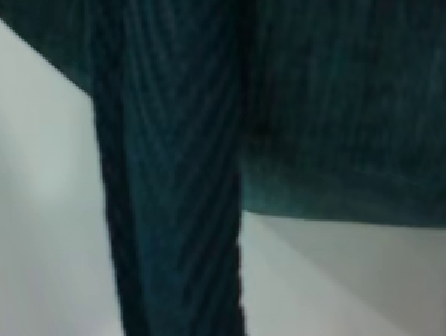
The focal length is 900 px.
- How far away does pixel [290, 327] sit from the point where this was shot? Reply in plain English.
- The camera is 238 mm from pixel [290, 327].
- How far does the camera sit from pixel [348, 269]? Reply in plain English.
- Roughly 239 mm.
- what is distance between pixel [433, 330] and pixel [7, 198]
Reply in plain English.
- Best guess: 136 mm.
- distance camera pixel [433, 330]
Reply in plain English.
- The camera is 227 mm from pixel [433, 330].
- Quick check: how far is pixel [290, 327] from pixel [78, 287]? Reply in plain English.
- About 65 mm.
